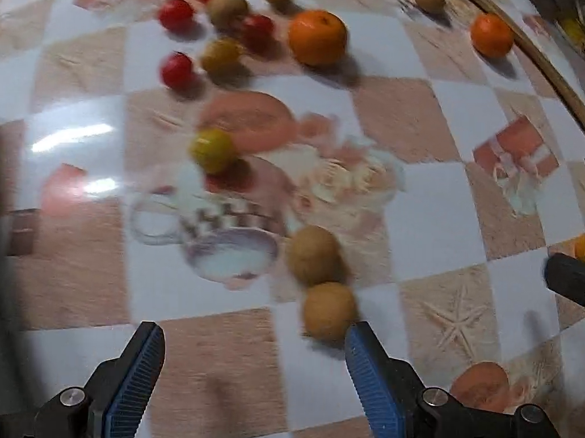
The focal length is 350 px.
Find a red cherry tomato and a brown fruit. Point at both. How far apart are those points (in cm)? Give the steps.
Red cherry tomato: at (176, 15), depth ~ 17.9 cm
Brown fruit: at (331, 309), depth ~ 14.0 cm
Offset across the image ~ 18.3 cm
Depth offset = 17.9 - 14.0 = 3.9 cm
Straight-line distance = sqrt(offset across the image**2 + depth offset**2) = sqrt(18.3**2 + 3.9**2) = 18.7 cm
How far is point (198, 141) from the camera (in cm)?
15.8
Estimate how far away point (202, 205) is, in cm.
16.8
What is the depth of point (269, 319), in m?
0.158
